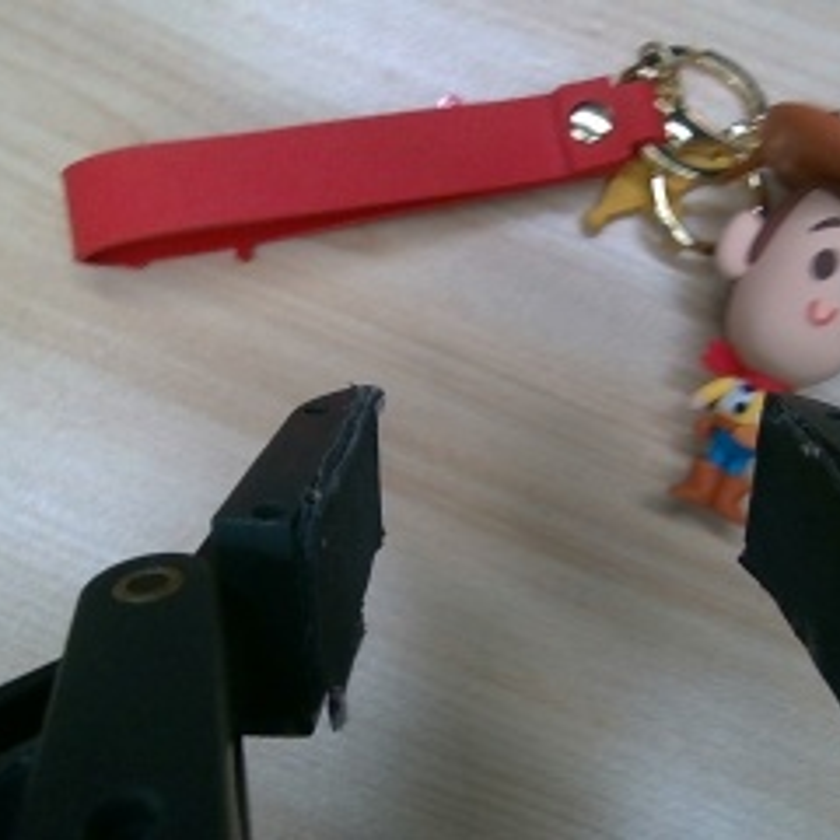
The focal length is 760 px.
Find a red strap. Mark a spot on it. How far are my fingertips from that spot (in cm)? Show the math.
Where the fingertips would meet: pixel (562, 464), depth ≈ 11.2 cm
Red strap: pixel (187, 197), depth ≈ 13.0 cm
Ahead = object depth − fingertip depth = 13.0 − 11.2 = 1.8 cm
Right of the fingertips ≈ -6.3 cm
Down from the fingertips ≈ -4.5 cm
Total distance = √(ahead² + right² + down²) = √(1.8² + (-6.3)² + (-4.5)²) = 7.9 cm
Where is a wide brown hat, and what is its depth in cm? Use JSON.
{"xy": [831, 148], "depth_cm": 11.9}
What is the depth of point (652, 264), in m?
0.146
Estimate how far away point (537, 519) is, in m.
0.143
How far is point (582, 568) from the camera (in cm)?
14.3
